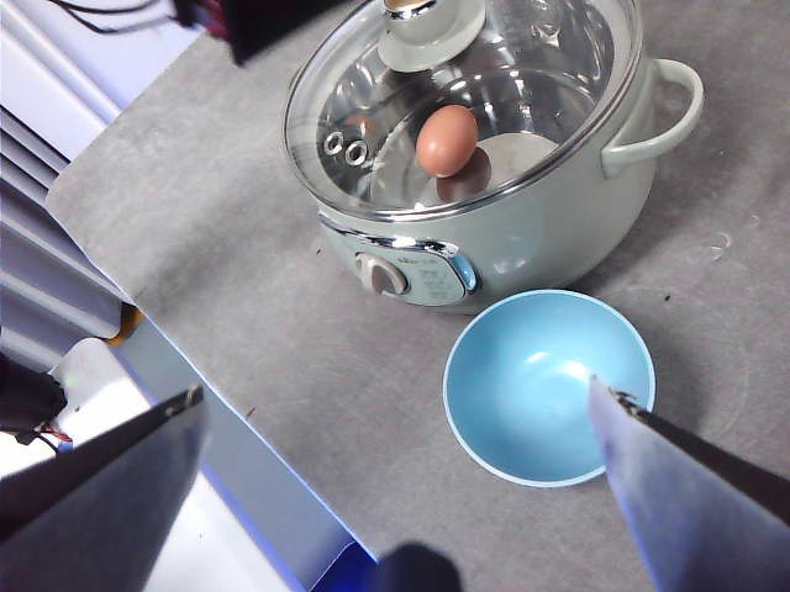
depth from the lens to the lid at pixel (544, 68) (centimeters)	41.8
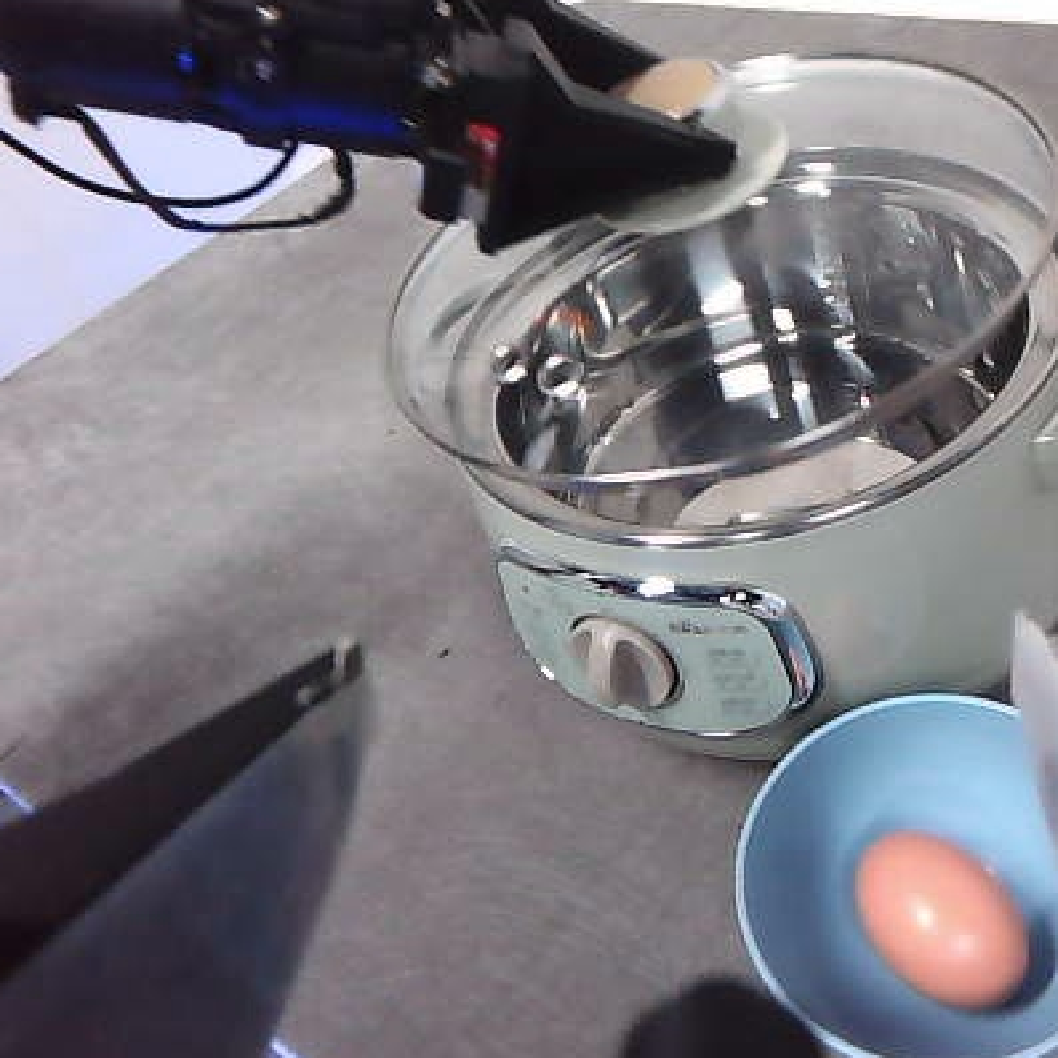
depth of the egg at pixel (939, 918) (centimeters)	35.6
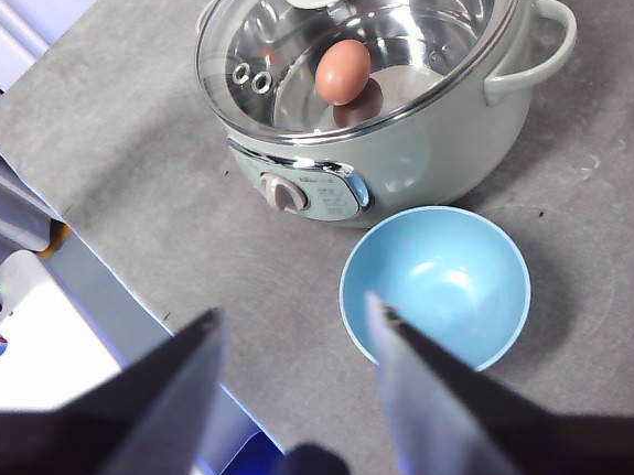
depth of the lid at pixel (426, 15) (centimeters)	42.2
